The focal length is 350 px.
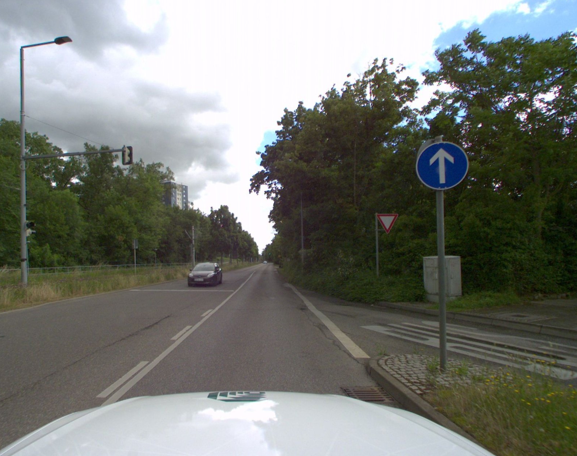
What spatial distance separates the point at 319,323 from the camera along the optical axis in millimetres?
8748

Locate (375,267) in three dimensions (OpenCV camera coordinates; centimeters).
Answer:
(382, 172, 1624)

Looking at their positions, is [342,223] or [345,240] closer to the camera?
[345,240]

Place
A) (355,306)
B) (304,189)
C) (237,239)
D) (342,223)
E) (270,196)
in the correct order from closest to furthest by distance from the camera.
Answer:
(355,306) → (304,189) → (342,223) → (270,196) → (237,239)

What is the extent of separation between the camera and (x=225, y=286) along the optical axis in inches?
855

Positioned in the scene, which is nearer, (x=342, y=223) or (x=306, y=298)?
(x=306, y=298)

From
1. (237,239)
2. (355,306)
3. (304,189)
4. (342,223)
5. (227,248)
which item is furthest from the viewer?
(237,239)

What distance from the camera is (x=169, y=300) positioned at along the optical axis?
44.8 feet

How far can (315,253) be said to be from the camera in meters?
20.5

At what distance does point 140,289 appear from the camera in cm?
1941

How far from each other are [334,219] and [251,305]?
500 inches

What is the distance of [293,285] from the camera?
22401 mm

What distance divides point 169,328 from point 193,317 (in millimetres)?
1652

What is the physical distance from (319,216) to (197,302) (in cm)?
1054

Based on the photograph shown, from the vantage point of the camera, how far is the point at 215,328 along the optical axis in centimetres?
774

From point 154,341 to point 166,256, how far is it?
226ft

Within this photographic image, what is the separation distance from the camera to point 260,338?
22.5 feet

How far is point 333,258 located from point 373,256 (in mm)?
3496

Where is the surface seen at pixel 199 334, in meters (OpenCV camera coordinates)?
(-1.86, 2.21, 7.14)

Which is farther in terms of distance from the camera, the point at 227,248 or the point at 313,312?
the point at 227,248

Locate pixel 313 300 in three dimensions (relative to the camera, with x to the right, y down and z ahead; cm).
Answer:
(101, 283, 1406)

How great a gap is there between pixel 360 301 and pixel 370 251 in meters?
3.29

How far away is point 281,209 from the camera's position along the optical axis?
27.5m
